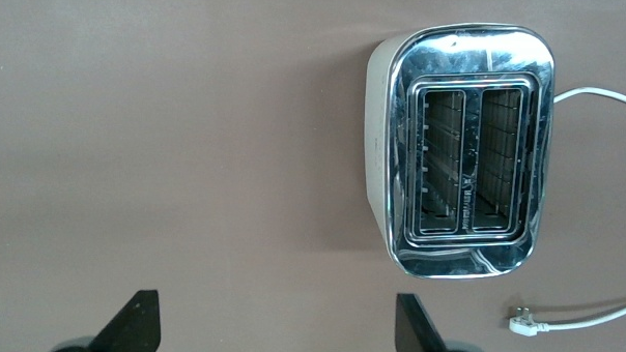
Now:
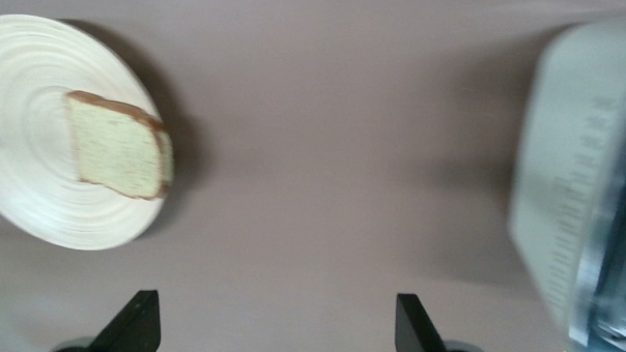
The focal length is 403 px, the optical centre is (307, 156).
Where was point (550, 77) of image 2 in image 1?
[369, 74]
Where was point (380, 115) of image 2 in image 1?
[259, 115]
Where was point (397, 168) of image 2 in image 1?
[276, 157]
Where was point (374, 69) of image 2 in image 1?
[250, 79]
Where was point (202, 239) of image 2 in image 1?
[113, 240]
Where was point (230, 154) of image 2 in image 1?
[136, 158]
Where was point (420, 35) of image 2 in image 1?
[281, 51]
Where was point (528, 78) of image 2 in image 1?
[362, 80]
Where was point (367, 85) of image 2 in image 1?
[246, 91]
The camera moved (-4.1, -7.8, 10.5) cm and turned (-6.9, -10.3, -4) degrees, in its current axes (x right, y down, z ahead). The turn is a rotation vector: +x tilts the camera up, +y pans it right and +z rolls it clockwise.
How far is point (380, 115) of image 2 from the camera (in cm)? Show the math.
Match in image 1: (259, 115)
Lens distortion: small
Corrected for the turn = (259, 115) rotated by (6.9, 10.3, 4) degrees = (336, 65)
Shift in y = 65 − 115 = -50 px
Pixels from centre = 65 − 156 = -91 px
Depth = (focal length × move down − pixels from centre × move ahead) / shift = (403 × (-7.8) − (-91) × 10.5) / (-50) = (-3143.4 − (-955.5)) / (-50) = -2187.9 / (-50) = 43.8 cm
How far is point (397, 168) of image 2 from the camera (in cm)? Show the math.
Match in image 1: (276, 157)
Lens distortion: small
Corrected for the turn = (276, 157) rotated by (6.9, 10.3, 4) degrees = (350, 108)
Shift in y = 108 − 168 = -60 px
Pixels from centre = 108 − 156 = -48 px
Depth = (focal length × move down − pixels from centre × move ahead) / shift = (403 × (-7.8) − (-48) × 10.5) / (-60) = (-3143.4 − (-504)) / (-60) = -2639.4 / (-60) = 44.0 cm
